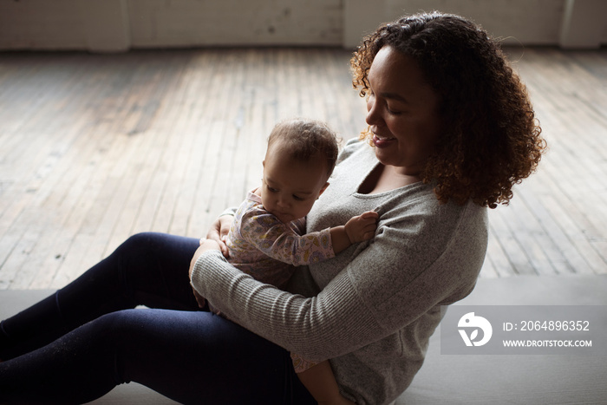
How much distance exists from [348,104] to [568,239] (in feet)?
7.45

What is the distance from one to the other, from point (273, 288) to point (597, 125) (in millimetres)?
3718

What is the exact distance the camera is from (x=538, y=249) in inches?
107

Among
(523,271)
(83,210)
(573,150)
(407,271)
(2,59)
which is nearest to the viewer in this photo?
(407,271)

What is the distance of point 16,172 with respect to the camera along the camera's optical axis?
3.47 meters

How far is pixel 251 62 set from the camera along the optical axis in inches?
226

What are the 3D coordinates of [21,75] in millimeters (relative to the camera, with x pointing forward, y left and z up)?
(5246, 2607, 1169)

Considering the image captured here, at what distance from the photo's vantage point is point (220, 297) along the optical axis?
1.38 m

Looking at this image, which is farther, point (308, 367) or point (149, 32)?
point (149, 32)

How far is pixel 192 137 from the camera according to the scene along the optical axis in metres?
4.01

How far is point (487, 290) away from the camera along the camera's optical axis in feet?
7.83

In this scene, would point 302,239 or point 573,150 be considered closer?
point 302,239

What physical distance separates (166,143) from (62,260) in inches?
58.2

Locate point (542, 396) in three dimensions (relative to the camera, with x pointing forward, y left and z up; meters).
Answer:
(1.81, -0.76, -0.62)

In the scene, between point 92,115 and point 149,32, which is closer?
point 92,115

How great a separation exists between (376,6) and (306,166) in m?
5.12

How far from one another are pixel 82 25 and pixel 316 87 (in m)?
2.73

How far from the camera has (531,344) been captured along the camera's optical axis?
205cm

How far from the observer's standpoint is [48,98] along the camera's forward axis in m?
4.71

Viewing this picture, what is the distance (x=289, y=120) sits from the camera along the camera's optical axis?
1400 millimetres

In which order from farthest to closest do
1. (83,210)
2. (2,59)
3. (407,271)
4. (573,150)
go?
(2,59)
(573,150)
(83,210)
(407,271)

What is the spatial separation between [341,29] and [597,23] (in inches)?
106

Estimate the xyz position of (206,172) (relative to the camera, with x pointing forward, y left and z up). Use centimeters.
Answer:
(351, 60, 19)
